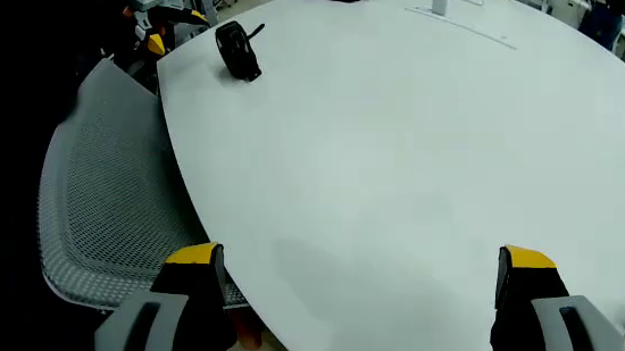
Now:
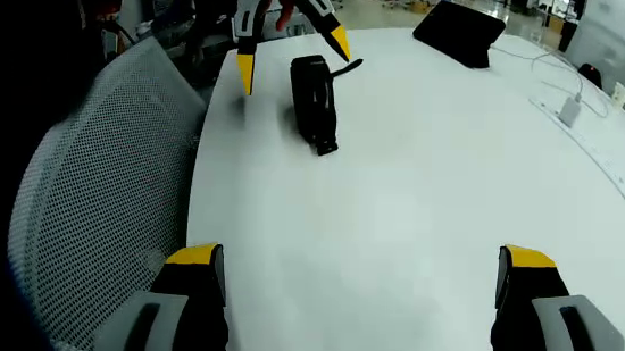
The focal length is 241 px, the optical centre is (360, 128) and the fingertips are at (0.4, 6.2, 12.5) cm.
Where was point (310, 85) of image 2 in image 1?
[233, 39]
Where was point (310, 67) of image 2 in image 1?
[230, 29]
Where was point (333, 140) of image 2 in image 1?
[258, 70]
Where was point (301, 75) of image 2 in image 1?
[226, 35]
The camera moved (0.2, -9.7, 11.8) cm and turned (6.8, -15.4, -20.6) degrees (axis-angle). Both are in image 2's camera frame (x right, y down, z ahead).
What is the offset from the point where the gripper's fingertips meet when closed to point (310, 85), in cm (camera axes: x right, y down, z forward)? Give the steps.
Match in image 1: (233, 39)
Lens distortion: too large to triangulate
Estimated depth ≈ 25.6 cm
Right of the camera = (x - centre x) · depth / focal length = (310 - 360) · 25.6 / 241 = -5.3 cm
Down from the camera = (y - centre y) · depth / focal length = (85 - 128) · 25.6 / 241 = -4.6 cm
From the fingertips = (right, down, depth) - fingertips = (-5.3, -4.6, 25.6) - (0.4, 6.2, 12.5) = (-5.7, -10.8, 13.1) cm
Between the fingers? no
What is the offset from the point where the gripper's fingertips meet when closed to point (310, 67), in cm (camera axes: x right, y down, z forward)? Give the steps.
Match in image 1: (230, 29)
Lens distortion: too large to triangulate
Estimated depth ≈ 25.7 cm
Right of the camera ≈ -5.5 cm
Down from the camera ≈ -6.7 cm
From the fingertips = (right, down, depth) - fingertips = (-5.5, -6.7, 25.7) - (0.4, 6.2, 12.5) = (-5.9, -12.9, 13.2) cm
Between the fingers? no
